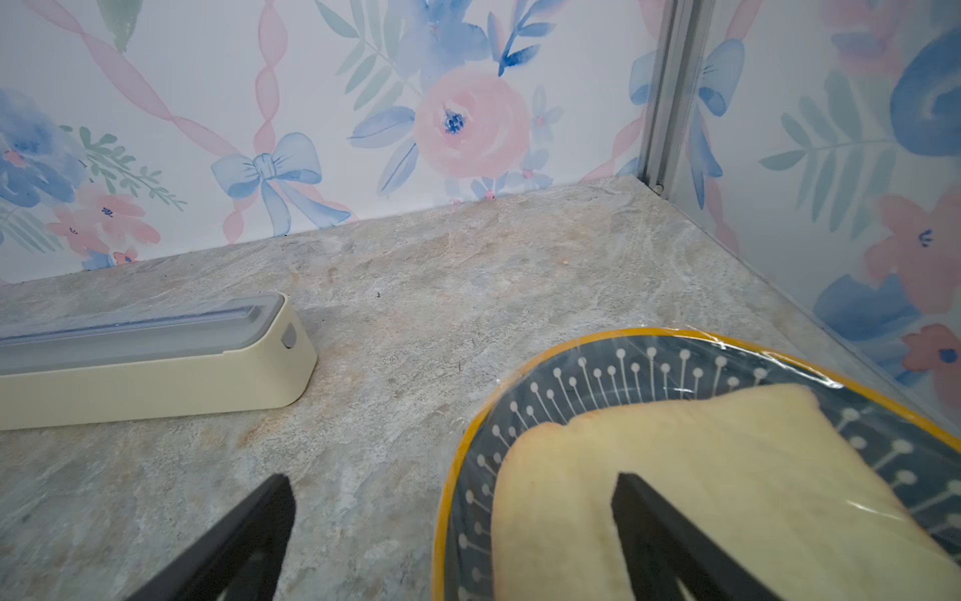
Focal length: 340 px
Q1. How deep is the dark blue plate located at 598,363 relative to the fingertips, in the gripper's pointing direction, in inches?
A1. Still 3.7 inches.

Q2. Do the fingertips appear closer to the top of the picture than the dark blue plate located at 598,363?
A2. No.

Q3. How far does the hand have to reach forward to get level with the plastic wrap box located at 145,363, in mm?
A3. Looks like 113 millimeters.

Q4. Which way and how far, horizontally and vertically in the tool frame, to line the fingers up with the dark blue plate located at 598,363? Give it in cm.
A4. To center the dark blue plate located at 598,363 on the tool axis, the gripper moves 7.6 centimeters right and 2.6 centimeters down.

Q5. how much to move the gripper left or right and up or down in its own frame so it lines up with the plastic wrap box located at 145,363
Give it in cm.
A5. The gripper should go 20.4 centimeters left and 4.3 centimeters down.

